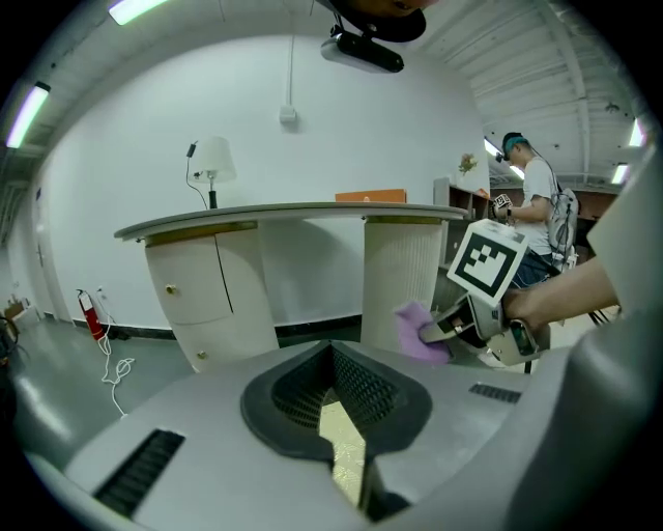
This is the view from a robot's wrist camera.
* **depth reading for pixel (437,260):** 46.1 cm
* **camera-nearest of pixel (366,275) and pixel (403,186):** pixel (366,275)
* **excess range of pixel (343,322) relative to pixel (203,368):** 65.5 cm
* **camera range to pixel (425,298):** 48.0 cm
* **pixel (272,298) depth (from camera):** 89.3 cm
